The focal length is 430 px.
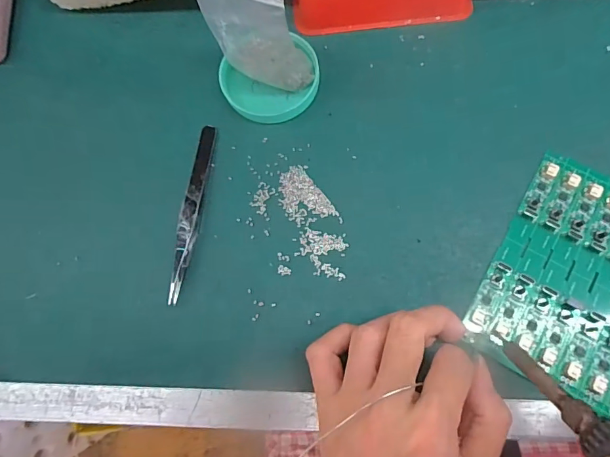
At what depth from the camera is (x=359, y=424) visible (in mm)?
195

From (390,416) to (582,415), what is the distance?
80 mm

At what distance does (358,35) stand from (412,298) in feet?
0.616

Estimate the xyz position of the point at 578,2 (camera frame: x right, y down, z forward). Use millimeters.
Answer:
(199, -164, 279)

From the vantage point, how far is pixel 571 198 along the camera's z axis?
24.7 cm

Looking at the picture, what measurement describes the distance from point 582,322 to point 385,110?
6.90 inches

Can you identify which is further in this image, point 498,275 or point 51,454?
point 51,454

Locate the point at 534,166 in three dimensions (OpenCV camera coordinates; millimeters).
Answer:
(148, -40, 256)

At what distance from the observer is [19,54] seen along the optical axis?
32.8 centimetres

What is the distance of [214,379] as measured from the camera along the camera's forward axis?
258 millimetres

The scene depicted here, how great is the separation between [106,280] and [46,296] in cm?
3.7

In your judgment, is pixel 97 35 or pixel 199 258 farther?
pixel 97 35

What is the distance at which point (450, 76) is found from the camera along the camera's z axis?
280 millimetres

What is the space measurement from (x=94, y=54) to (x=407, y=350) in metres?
0.299

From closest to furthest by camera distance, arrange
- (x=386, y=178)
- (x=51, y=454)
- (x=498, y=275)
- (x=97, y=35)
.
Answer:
(x=498, y=275) → (x=386, y=178) → (x=97, y=35) → (x=51, y=454)

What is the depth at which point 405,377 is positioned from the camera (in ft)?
0.654

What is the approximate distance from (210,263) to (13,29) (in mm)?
236

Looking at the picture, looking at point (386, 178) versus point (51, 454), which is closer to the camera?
point (386, 178)

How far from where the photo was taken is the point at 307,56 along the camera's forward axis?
28.5 centimetres

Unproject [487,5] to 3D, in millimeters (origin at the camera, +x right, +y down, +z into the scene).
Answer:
(135, -164, 291)

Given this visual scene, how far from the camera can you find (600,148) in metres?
0.253

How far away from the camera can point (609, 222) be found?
0.239 metres

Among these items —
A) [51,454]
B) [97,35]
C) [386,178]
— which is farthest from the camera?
[51,454]
